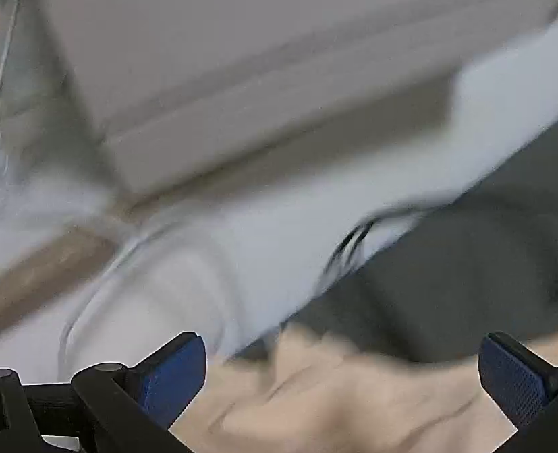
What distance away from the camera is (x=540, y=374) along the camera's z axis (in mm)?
97

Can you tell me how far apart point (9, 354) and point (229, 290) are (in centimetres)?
20.0

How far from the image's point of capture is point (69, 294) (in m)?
0.391

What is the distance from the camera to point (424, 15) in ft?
1.015

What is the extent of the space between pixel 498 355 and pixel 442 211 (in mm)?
351

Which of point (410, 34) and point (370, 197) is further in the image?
point (370, 197)

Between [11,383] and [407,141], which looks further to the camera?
[407,141]

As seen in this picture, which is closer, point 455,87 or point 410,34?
point 410,34

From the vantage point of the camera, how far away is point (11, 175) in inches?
14.55

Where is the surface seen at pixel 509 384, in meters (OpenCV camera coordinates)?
(0.053, 0.037, 0.108)

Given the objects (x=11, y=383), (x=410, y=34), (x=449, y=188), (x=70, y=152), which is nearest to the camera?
(x=11, y=383)

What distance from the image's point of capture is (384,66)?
0.323 metres

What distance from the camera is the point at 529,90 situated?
492mm

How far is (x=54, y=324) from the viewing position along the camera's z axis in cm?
39.5

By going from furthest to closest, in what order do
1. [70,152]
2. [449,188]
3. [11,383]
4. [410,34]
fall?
[449,188], [70,152], [410,34], [11,383]

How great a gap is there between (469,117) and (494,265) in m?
0.163

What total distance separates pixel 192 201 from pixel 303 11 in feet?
0.555

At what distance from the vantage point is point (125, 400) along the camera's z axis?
87mm

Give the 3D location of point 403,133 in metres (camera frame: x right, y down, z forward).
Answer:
(0.110, -0.083, 0.447)

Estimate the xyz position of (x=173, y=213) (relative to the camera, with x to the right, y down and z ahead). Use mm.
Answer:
(-81, -10, 391)

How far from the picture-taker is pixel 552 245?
0.383m

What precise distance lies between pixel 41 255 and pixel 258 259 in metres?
0.181

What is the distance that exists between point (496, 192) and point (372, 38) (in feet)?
0.725
